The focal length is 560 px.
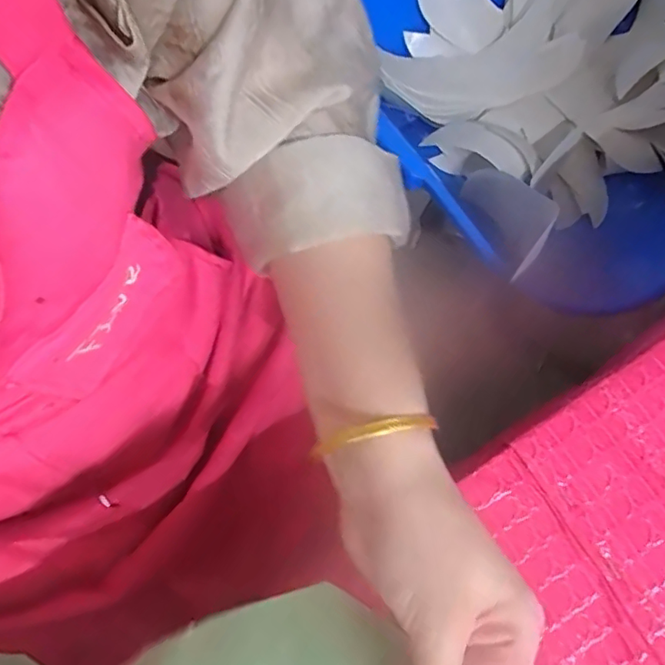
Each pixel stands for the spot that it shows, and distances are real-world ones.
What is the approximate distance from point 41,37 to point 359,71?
14.3 centimetres

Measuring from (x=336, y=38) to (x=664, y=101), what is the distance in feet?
1.855

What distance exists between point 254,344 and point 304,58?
22.8 cm

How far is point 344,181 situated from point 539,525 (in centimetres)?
20.4

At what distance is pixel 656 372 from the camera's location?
30.4 cm

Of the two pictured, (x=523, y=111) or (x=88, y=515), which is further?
(x=523, y=111)

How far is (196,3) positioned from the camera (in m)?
0.208

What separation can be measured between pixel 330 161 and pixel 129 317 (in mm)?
144

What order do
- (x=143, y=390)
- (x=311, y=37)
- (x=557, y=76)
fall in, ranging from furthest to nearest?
(x=557, y=76) > (x=143, y=390) > (x=311, y=37)

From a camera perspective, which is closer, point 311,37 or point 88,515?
point 311,37

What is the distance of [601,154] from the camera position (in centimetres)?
67.9

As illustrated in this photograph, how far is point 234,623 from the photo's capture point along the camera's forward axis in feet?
0.770

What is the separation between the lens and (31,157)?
0.700 ft

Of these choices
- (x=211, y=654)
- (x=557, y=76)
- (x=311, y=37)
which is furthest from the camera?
(x=557, y=76)

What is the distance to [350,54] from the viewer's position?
277 millimetres

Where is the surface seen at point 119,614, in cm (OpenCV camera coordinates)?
(-14.8, 19.9, 42.2)

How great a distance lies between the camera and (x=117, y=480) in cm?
39.9

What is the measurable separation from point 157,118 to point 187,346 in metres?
0.179

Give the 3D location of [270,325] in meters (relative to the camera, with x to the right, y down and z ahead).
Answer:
(-0.045, -0.006, 0.442)

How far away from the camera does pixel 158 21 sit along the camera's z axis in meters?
0.215

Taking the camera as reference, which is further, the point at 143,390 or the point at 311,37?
the point at 143,390

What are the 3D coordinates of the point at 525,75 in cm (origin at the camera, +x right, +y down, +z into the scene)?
(26.2, -34.7, 71.9)

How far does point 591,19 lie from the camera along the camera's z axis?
80.9 cm
